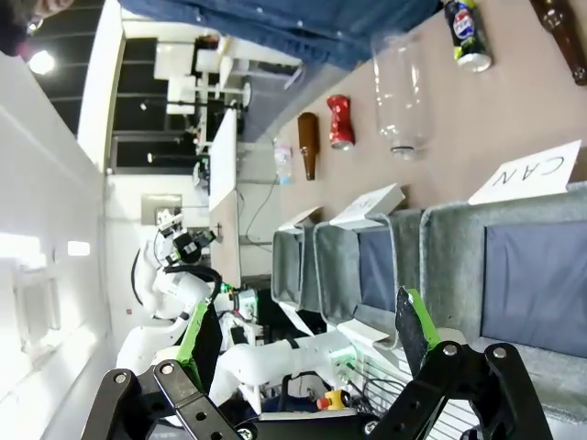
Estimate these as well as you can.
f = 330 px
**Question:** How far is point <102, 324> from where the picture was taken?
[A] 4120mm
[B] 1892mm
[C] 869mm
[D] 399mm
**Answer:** A

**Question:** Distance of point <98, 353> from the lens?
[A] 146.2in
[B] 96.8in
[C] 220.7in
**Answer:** A

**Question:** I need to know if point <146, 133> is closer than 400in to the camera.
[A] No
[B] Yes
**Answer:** B

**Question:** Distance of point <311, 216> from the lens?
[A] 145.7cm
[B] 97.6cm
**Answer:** B

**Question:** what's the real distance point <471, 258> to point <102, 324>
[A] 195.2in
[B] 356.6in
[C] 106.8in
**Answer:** A

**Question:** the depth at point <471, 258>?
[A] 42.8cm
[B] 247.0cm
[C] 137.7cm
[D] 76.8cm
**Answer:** A

